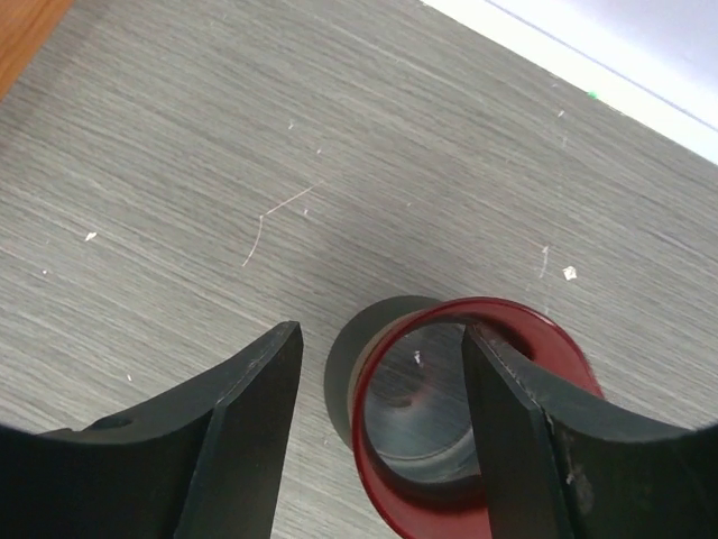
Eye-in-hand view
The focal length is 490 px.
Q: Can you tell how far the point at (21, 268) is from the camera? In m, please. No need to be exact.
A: 0.25
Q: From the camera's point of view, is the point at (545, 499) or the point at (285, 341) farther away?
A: point at (285, 341)
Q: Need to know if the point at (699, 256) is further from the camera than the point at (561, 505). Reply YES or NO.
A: YES.
